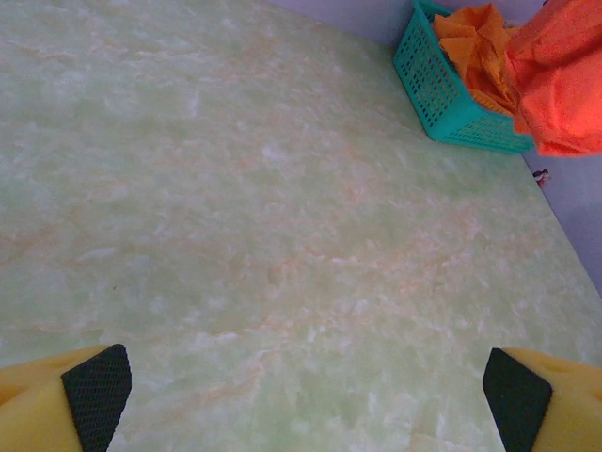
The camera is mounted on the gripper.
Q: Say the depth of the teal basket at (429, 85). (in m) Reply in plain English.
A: It's 0.605 m away.
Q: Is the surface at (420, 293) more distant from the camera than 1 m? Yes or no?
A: no
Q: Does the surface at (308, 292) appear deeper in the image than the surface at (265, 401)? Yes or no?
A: yes
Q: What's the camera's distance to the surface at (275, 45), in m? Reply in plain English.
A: Somewhere near 0.543 m.
